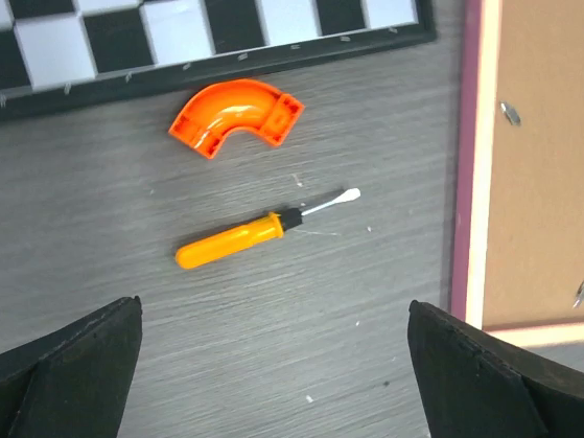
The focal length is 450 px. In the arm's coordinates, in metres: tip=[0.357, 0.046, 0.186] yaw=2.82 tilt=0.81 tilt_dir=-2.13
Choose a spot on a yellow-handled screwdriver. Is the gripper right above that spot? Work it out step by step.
Yellow-handled screwdriver: pixel (254, 232)
Where the gripper would land: (219, 257)
Offset right in the picture ≈ 0.024 m
Offset up in the picture ≈ 0.016 m
Picture right, in the arm's axes = (cos(yaw), sin(yaw)) = (cos(2.82), sin(2.82)) = (-0.949, 0.316)
Picture up, in the arm's axes = (-sin(yaw), cos(yaw)) = (-0.316, -0.949)
Move = offset right × picture right + offset up × picture up = 0.024 × (-0.949, 0.316) + 0.016 × (-0.316, -0.949) = (-0.028, -0.008) m
New position = tip + move = (0.357, 0.046) + (-0.028, -0.008) = (0.329, 0.038) m
Length of the move = √((-0.028)² + (-0.008)²) = 0.029 m
Lined up (within 0.02 m)? 0.029 ≥ 0.02, so no
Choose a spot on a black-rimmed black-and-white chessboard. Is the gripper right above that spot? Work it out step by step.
Black-rimmed black-and-white chessboard: pixel (24, 58)
Where the gripper would land: (219, 257)
Offset right in the picture ≈ -0.113 m
Offset up in the picture ≈ 0.121 m
Picture right, in the arm's axes = (cos(yaw), sin(yaw)) = (cos(2.82), sin(2.82)) = (-0.949, 0.316)
Picture up, in the arm's axes = (-sin(yaw), cos(yaw)) = (-0.316, -0.949)
Move = offset right × picture right + offset up × picture up = -0.113 × (-0.949, 0.316) + 0.121 × (-0.316, -0.949) = (0.069, -0.151) m
New position = tip + move = (0.357, 0.046) + (0.069, -0.151) = (0.426, -0.105) m
Length of the move = √(0.069² + (-0.151)²) = 0.166 m
Lined up (within 0.02 m)? 0.166 ≥ 0.02, so no
